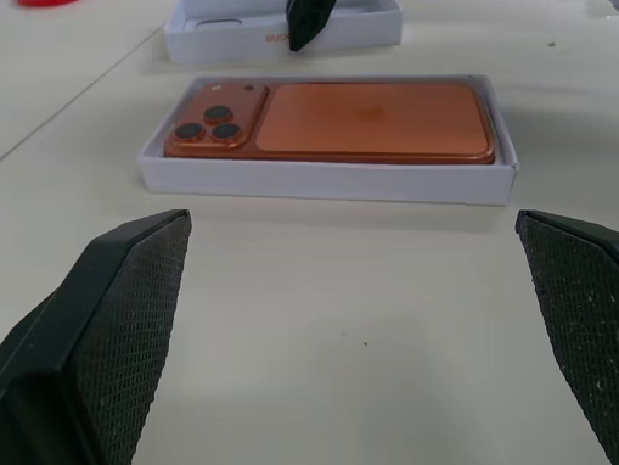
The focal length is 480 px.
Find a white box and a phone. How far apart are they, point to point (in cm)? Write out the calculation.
White box: at (451, 184), depth ~ 21.5 cm
Phone: at (392, 123), depth ~ 24.0 cm
Offset in the image plane ~ 3.8 cm
Depth offset = 24.0 - 21.5 = 2.5 cm
Total distance = sqrt(offset in the image plane**2 + depth offset**2) = sqrt(3.8**2 + 2.5**2) = 4.5 cm
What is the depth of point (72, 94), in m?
0.338
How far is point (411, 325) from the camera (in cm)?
16.8
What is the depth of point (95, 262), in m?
0.071
